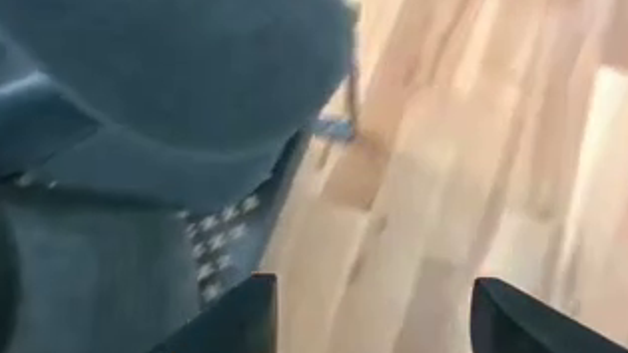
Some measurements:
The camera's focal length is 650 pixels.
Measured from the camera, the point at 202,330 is 8.3 cm away.
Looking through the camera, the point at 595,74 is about 50.6 cm away.
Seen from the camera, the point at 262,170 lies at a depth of 30.8 cm.
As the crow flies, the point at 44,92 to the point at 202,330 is 21.6 cm.
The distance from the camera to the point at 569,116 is 49.0 cm.
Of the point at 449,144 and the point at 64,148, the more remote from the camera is the point at 449,144.
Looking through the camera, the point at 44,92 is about 26.9 cm away.
